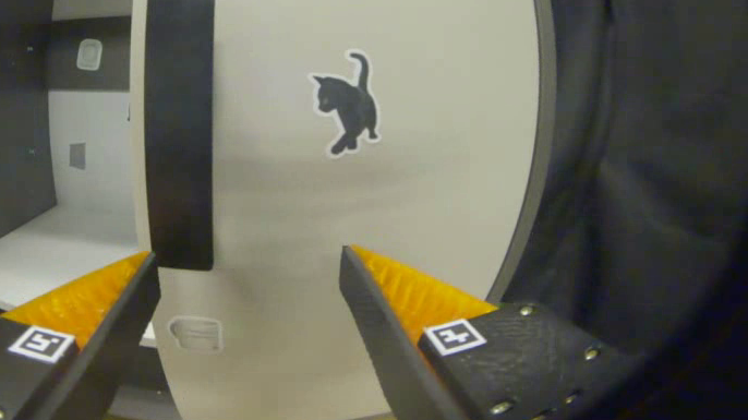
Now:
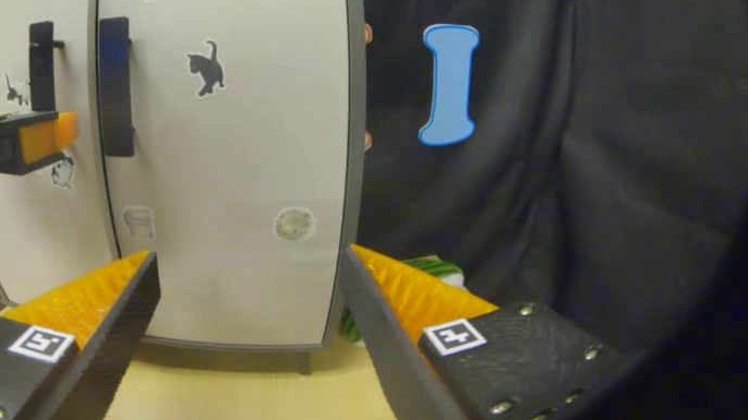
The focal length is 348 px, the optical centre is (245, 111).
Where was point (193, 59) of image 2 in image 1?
[324, 80]
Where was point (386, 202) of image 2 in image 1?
hidden
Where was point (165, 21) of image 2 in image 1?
[273, 1]
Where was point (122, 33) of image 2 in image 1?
[203, 14]
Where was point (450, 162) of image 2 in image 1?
hidden
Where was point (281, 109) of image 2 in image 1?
[452, 167]
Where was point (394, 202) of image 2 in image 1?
hidden
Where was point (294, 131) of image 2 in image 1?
[462, 198]
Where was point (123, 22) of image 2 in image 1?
out of view
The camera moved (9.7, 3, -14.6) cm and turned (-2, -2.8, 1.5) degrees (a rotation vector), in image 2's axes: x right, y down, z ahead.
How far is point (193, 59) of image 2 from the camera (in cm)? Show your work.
Match in image 1: (324, 80)
Lens distortion: too large to triangulate
Depth by eye ≈ 32.0 cm
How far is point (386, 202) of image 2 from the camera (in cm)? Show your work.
Match in image 1: hidden, so can't triangulate
Depth by eye ≈ 67.2 cm
